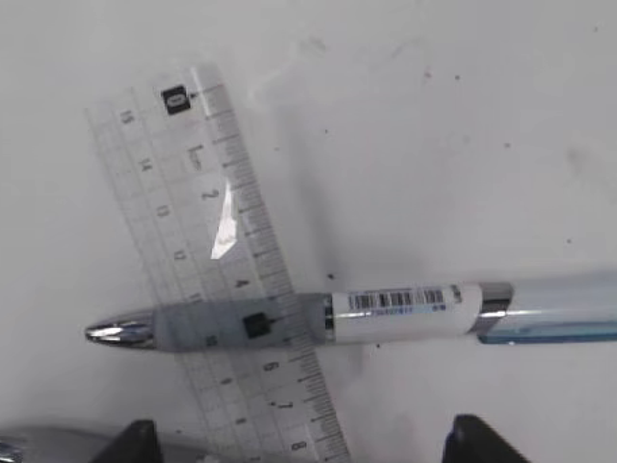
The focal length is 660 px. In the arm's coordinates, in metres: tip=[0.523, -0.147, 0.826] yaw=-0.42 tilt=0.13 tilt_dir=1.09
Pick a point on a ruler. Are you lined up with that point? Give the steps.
Ruler: at (170, 142)
Where the gripper would land: (296, 370)
Error right in the picture ≈ -0.027 m
Error up in the picture ≈ 0.050 m
Picture right, in the arm's axes = (cos(yaw), sin(yaw)) = (cos(-0.42), sin(-0.42)) = (0.913, -0.408)
Picture up, in the arm's axes = (-sin(yaw), cos(yaw)) = (0.408, 0.913)
Move = error right * picture right + error up * picture up = -0.027 * (0.913, -0.408) + 0.050 * (0.408, 0.913) = (-0.004, 0.057) m
Goal = tip + move = (0.523, -0.147) + (-0.004, 0.057) = (0.519, -0.090) m
Length of the move = sqrt((-0.004)^2 + 0.057^2) = 0.057 m
Lined up (within 0.02 m)? 0.057 >= 0.02, so no
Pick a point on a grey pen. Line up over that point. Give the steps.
Grey pen: at (47, 452)
Where the gripper would land: (296, 370)
Error right in the picture ≈ -0.058 m
Error up in the picture ≈ -0.019 m
Picture right, in the arm's axes = (cos(yaw), sin(yaw)) = (cos(-0.42), sin(-0.42)) = (0.913, -0.408)
Picture up, in the arm's axes = (-sin(yaw), cos(yaw)) = (0.408, 0.913)
Move = error right * picture right + error up * picture up = -0.058 * (0.913, -0.408) + (-0.019) * (0.408, 0.913) = (-0.061, 0.006) m
Goal = tip + move = (0.523, -0.147) + (-0.061, 0.006) = (0.462, -0.141) m
Length of the move = sqrt((-0.061)^2 + 0.006^2) = 0.061 m
Already lined up (within 0.02 m)? 0.061 >= 0.02, so no
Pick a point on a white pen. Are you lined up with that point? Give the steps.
White pen: at (598, 307)
Where the gripper would land: (296, 370)
Error right in the picture ≈ 0.068 m
Error up in the picture ≈ 0.014 m
Picture right, in the arm's axes = (cos(yaw), sin(yaw)) = (cos(-0.42), sin(-0.42)) = (0.913, -0.408)
Picture up, in the arm's axes = (-sin(yaw), cos(yaw)) = (0.408, 0.913)
Move = error right * picture right + error up * picture up = 0.068 * (0.913, -0.408) + 0.014 * (0.408, 0.913) = (0.068, -0.015) m
Goal = tip + move = (0.523, -0.147) + (0.068, -0.015) = (0.591, -0.162) m
Length of the move = sqrt(0.068^2 + (-0.015)^2) = 0.070 m
Lined up (within 0.02 m)? 0.070 >= 0.02, so no
